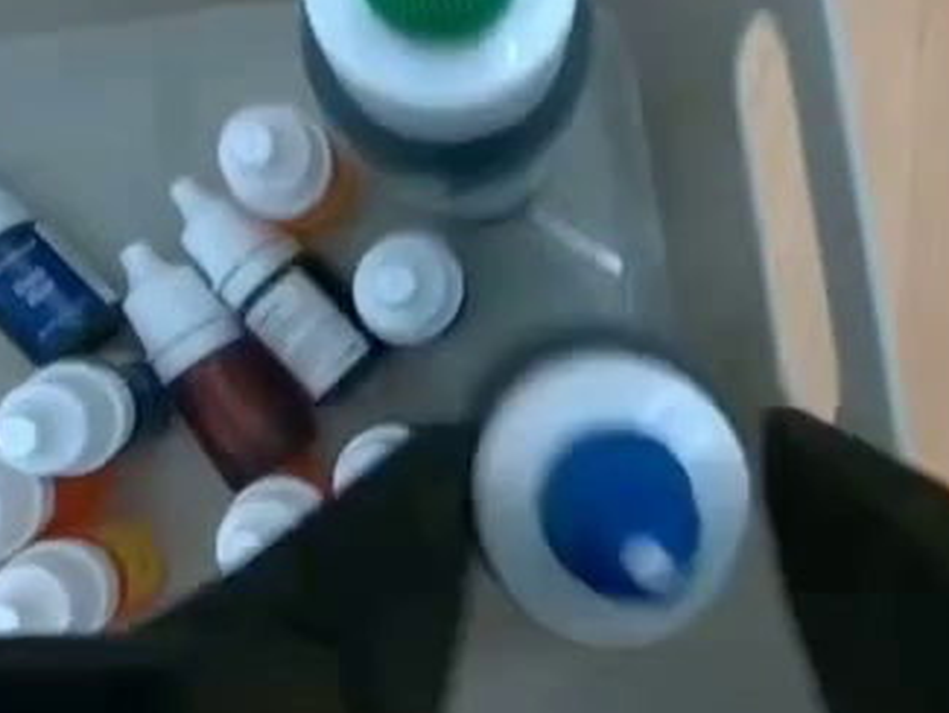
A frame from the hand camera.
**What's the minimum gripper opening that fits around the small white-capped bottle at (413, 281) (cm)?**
That'd be about 1.9 centimetres.

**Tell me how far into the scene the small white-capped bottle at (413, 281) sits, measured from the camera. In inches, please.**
Its depth is about 6.3 inches.

